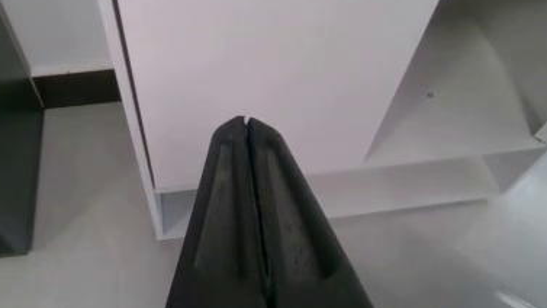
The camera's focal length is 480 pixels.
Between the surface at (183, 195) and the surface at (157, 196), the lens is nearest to the surface at (157, 196).
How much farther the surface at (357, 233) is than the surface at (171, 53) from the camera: 28 cm.
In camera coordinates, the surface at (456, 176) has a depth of 61 cm.
